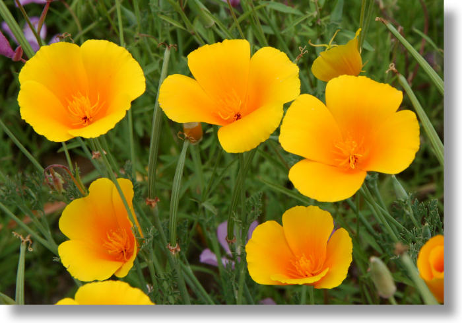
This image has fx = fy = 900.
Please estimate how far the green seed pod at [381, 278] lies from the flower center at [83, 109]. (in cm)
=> 13.9
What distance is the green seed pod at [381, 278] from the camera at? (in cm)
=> 32.5
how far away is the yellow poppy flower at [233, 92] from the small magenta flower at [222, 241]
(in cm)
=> 10.5
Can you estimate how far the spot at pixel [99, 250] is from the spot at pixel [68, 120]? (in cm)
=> 5.8
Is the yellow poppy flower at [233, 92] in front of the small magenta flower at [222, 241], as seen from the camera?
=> yes
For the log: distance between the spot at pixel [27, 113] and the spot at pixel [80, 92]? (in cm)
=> 3.0
